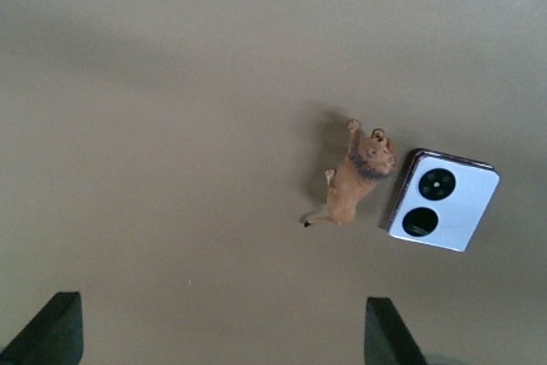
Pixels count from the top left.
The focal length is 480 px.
Would the phone have to shift left in the image to move horizontally toward the lion statue? yes
If tape were laid horizontally from the left edge of the picture, which would it reach only using more tape, the phone or the lion statue? the phone
